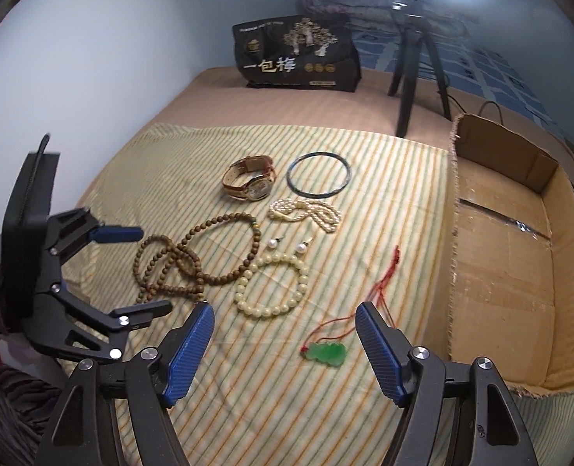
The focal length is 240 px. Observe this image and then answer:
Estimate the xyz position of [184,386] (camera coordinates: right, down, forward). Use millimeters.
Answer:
(-35, 52, 64)

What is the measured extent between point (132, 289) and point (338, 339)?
225 millimetres

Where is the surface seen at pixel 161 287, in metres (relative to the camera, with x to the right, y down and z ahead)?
(-0.128, 0.054, 0.215)

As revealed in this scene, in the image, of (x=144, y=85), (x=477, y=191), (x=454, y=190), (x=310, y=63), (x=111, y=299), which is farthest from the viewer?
(x=144, y=85)

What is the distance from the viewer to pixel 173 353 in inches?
2.71

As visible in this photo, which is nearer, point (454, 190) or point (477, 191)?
point (454, 190)

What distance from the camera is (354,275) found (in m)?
0.188

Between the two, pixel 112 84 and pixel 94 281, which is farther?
pixel 112 84

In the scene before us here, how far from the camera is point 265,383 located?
0.510ft

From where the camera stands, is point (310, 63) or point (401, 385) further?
point (310, 63)

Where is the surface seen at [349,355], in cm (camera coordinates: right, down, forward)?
(4.7, 9.0, 15.6)

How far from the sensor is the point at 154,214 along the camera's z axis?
0.279 metres

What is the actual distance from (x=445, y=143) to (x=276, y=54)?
1.066 feet

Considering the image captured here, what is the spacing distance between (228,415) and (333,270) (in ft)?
0.487

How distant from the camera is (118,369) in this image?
0.188ft

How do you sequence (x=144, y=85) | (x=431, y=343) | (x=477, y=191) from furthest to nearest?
(x=144, y=85) > (x=477, y=191) > (x=431, y=343)

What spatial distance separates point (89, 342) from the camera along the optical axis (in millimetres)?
106

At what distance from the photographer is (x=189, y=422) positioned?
5.64 inches

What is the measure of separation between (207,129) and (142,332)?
315 mm

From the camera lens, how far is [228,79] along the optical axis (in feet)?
1.611

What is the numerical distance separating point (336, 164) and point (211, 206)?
15.0 cm

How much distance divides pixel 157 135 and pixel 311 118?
1.005 feet

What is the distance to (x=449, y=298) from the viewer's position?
10.5 centimetres
